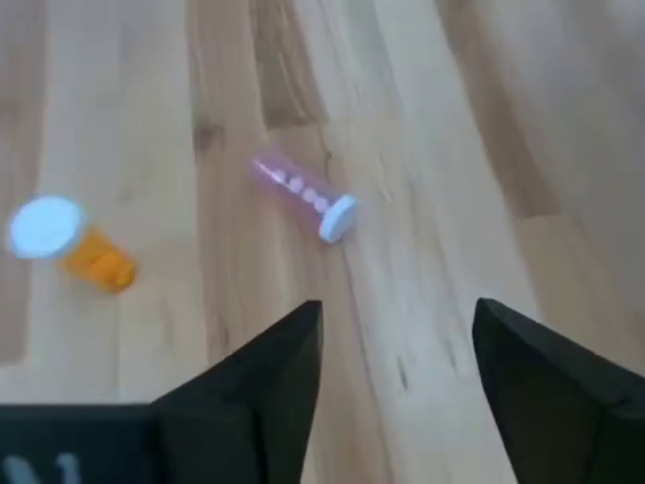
Query: After a 180-degree roll of the camera about its lens axis, is the pink white-capped medicine bottle near (328,207) pictured to the left or right of the orange bottle near (53,234)?
Result: left
Query: If this photo were flipped top-to-bottom, which side of the orange bottle near (53,234) would the pink white-capped medicine bottle near (328,207) be on: left or right?
Result: right
